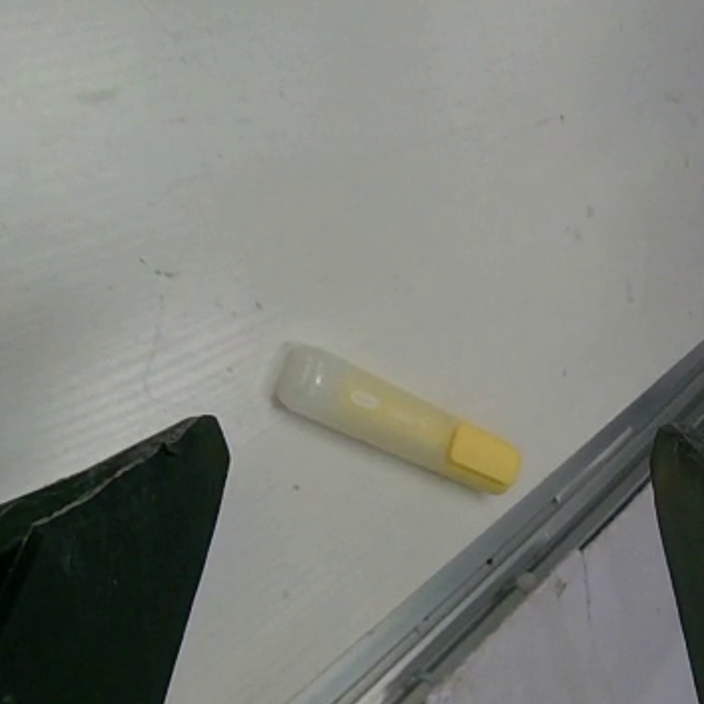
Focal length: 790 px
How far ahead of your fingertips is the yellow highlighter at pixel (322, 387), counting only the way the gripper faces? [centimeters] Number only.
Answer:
7.9
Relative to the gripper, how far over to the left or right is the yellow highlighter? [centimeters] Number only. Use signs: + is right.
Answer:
-4.4
